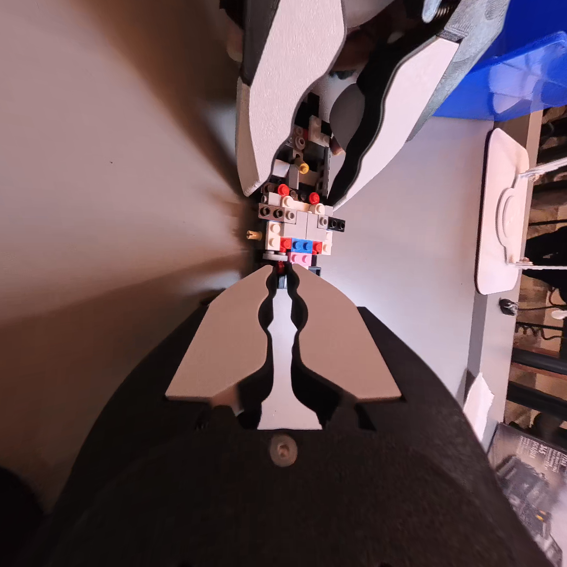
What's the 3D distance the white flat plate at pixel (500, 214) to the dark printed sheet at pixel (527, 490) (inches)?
approx. 16.4 inches
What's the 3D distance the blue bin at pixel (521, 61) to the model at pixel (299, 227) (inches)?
approx. 6.4 inches
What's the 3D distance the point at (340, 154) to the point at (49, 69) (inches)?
approx. 6.0 inches
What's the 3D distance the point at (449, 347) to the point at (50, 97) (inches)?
approx. 16.1 inches
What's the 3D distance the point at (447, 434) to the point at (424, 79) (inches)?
approx. 5.5 inches
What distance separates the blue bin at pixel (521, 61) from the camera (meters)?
approx. 0.141 meters
